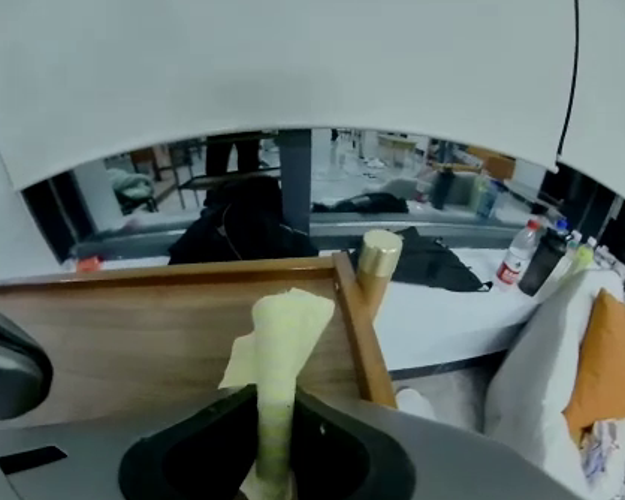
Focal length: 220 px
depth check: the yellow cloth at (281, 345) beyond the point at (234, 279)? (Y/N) N.
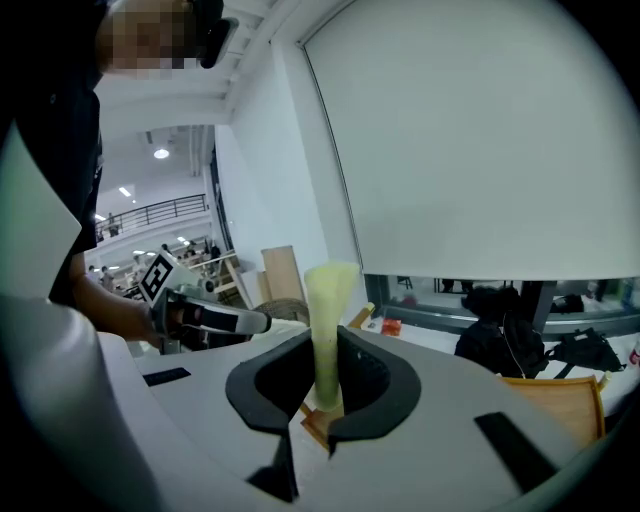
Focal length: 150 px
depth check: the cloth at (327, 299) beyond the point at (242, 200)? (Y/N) N.
